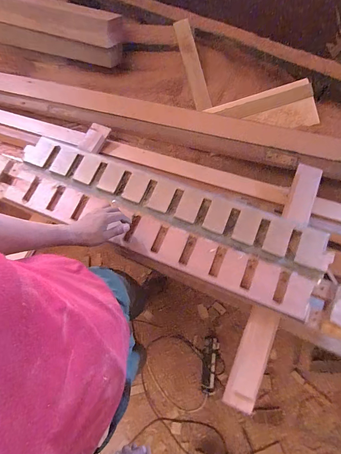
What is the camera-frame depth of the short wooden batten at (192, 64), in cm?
105.7
